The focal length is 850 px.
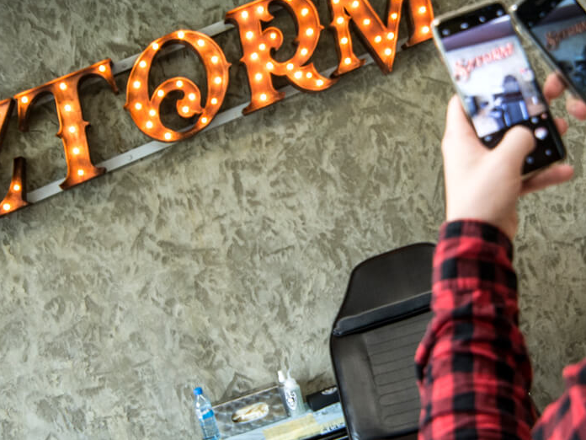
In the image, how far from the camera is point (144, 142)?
12.6ft

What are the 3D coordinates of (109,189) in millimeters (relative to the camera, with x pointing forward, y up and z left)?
(3835, 133, 794)

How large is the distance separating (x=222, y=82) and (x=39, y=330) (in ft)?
4.37

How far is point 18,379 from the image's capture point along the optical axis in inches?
151

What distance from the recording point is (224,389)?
385 centimetres

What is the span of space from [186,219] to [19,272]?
735mm

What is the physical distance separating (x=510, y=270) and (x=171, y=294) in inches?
126

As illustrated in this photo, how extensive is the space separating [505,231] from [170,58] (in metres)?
3.23

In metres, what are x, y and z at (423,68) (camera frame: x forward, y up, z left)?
(3.89, 0.70, -0.61)

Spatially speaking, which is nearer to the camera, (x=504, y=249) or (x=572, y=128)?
(x=504, y=249)

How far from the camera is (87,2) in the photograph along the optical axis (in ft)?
12.5

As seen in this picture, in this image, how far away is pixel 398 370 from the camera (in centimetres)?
311

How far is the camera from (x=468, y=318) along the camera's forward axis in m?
0.74

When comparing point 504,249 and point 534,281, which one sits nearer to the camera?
point 504,249

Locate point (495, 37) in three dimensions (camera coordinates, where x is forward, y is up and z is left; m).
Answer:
(1.10, 0.24, -0.27)

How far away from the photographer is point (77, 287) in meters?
3.83

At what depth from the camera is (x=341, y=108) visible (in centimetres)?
388

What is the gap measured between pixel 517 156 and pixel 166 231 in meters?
3.17

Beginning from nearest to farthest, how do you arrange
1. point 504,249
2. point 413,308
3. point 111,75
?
point 504,249
point 413,308
point 111,75

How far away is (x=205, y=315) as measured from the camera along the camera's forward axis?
152 inches

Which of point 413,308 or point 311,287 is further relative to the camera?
point 311,287

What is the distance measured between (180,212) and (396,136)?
1028 mm

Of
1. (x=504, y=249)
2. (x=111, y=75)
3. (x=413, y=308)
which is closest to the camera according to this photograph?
(x=504, y=249)
